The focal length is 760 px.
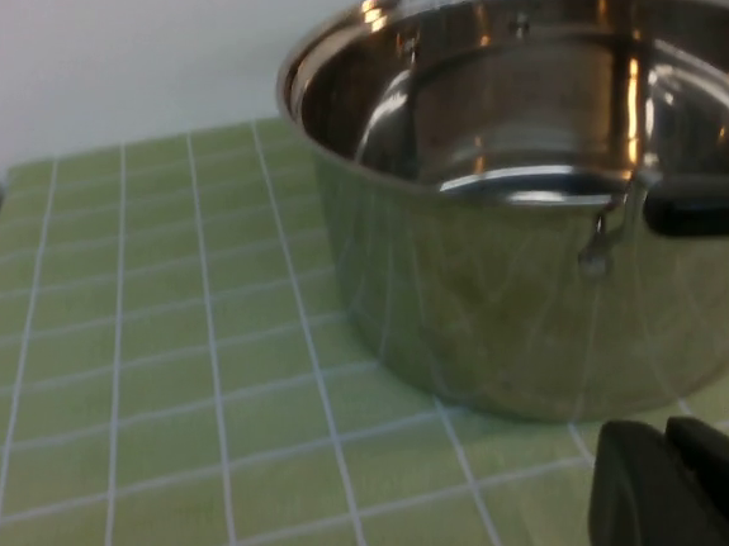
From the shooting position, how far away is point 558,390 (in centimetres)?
30.2

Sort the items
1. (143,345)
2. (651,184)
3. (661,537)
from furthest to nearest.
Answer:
1. (143,345)
2. (651,184)
3. (661,537)

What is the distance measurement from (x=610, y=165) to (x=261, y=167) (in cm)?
21.9

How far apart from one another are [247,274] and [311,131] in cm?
11.9

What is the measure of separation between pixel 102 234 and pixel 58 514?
0.203 m

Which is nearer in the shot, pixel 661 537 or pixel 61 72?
pixel 661 537

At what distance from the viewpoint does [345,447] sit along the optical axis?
31.7 cm

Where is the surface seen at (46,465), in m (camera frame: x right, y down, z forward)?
(-0.137, 0.083, 0.330)

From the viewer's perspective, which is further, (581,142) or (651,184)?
(581,142)

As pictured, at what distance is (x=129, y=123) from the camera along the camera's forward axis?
55.3cm

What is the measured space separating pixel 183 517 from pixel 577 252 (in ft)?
0.594

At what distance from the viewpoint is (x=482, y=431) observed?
0.316m

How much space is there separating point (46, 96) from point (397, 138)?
0.267 metres

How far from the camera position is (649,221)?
0.697ft

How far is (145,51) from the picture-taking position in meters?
0.523

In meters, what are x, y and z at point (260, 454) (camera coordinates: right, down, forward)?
(-0.044, 0.076, 0.320)

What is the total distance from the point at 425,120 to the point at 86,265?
211 millimetres

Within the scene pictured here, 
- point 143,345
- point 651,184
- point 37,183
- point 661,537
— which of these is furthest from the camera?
point 37,183

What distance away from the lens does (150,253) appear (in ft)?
1.461

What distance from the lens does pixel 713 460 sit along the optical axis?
96 mm

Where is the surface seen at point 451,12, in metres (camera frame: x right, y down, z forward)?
(0.046, -0.136, 0.404)

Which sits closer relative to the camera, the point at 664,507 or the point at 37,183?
the point at 664,507

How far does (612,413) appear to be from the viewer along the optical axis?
31.2 cm
